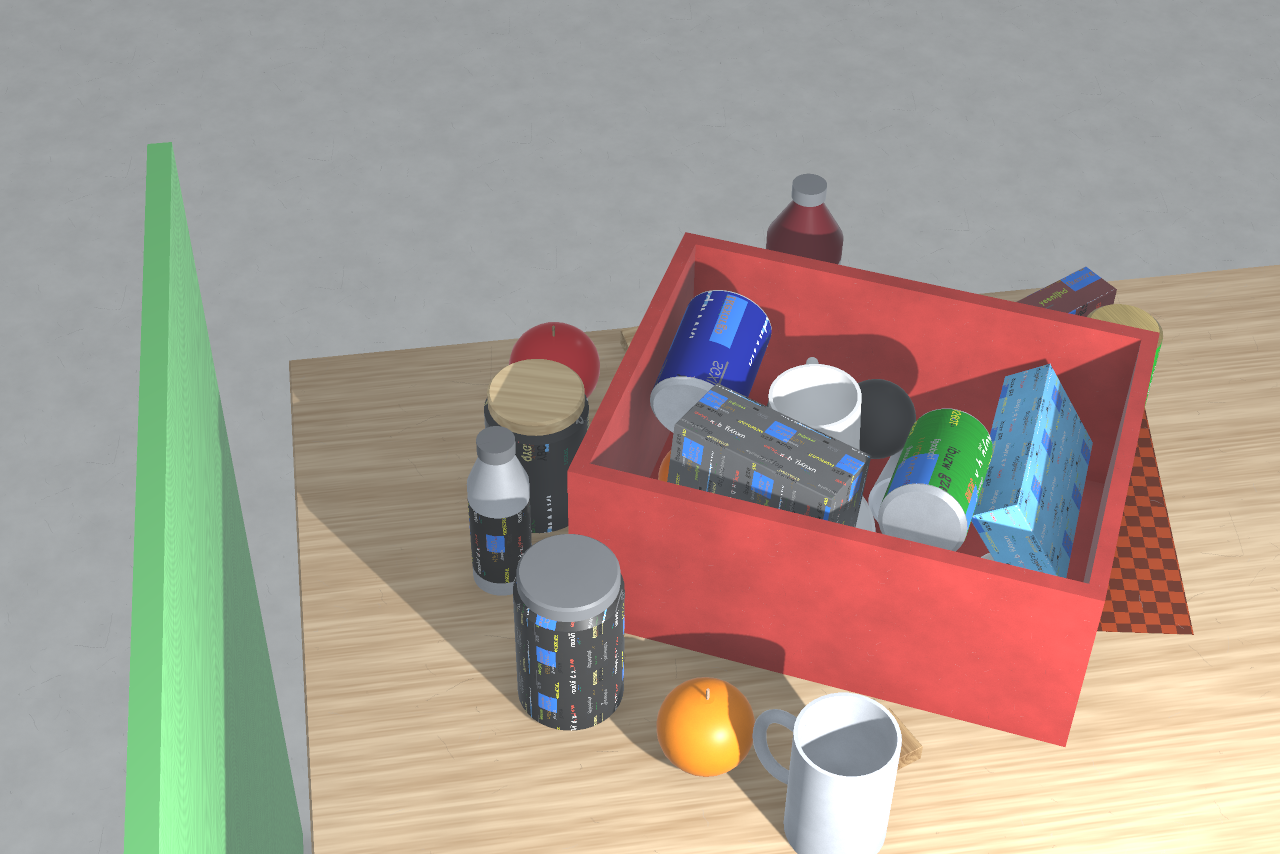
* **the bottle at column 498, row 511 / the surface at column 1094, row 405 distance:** 0.51 metres
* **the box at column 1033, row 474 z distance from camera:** 1.52 metres
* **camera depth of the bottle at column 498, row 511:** 1.53 metres
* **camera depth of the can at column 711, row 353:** 1.56 metres
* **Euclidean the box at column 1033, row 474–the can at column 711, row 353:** 0.27 metres
